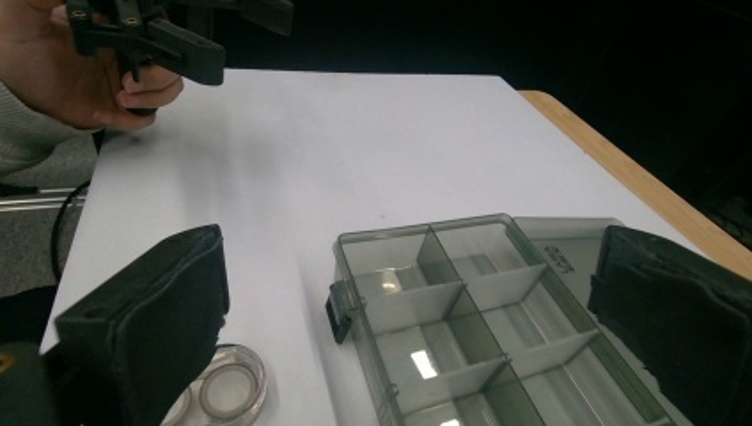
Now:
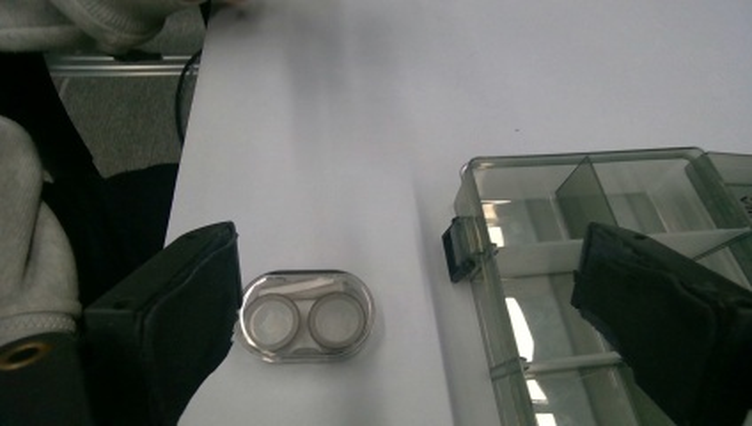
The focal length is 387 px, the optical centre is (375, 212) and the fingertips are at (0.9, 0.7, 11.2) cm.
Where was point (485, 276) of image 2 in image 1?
[361, 327]
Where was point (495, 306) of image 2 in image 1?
[370, 349]
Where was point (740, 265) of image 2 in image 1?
[554, 299]
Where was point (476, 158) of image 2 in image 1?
[343, 234]
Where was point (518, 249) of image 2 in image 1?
[384, 299]
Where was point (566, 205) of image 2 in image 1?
[427, 272]
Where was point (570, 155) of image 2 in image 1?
[416, 226]
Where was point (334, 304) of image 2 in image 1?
[225, 376]
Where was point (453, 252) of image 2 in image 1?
[333, 315]
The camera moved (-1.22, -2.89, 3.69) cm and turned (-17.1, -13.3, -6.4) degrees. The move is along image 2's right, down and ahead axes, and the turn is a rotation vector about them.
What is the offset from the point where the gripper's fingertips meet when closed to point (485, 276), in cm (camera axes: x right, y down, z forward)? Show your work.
Match in image 1: (361, 327)
Lens distortion: small
With the camera's turn undone = (361, 327) rotated by (17.1, 13.3, 6.4) degrees = (445, 212)
Shift in y = 212 - 276 = -64 px
Pixels from centre = 212 - 212 = 0 px
Depth = (focal length * move down - pixels from centre * move ahead) / shift = (387 * (-2.89) - 0 * 3.69) / (-64) = (-1118.43 - 0) / (-64) = -1118.43 / (-64) = 17.5 cm
Right of the camera = (x - centre x) * depth / focal length = (485 - 375) * 17.5 / 387 = 5.0 cm
Down from the camera = (y - centre y) * depth / focal length = (276 - 212) * 17.5 / 387 = 2.9 cm
Offset = (right, down, depth) - fingertips = (5.0, 2.9, 17.5) - (0.9, 0.7, 11.2) = (4.1, 2.2, 6.3) cm
Between the fingers? no
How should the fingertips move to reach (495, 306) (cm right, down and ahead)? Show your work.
Match in image 1: (370, 349)
Lens distortion: small
With the camera's turn undone = (370, 349) rotated by (17.1, 13.3, 6.4) degrees = (451, 233)
Shift in y = 233 - 306 = -73 px
Pixels from centre = 233 - 212 = 21 px
Depth = (focal length * move down - pixels from centre * move ahead) / shift = (387 * (-2.89) - 21 * 3.69) / (-73) = (-1118.43 - 77.49) / (-73) = -1195.92 / (-73) = 16.4 cm
Right of the camera = (x - centre x) * depth / focal length = (495 - 375) * 16.4 / 387 = 5.1 cm
Down from the camera = (y - centre y) * depth / focal length = (306 - 212) * 16.4 / 387 = 4.0 cm
Offset = (right, down, depth) - fingertips = (5.1, 4.0, 16.4) - (0.9, 0.7, 11.2) = (4.2, 3.3, 5.2) cm
Between the fingers? no
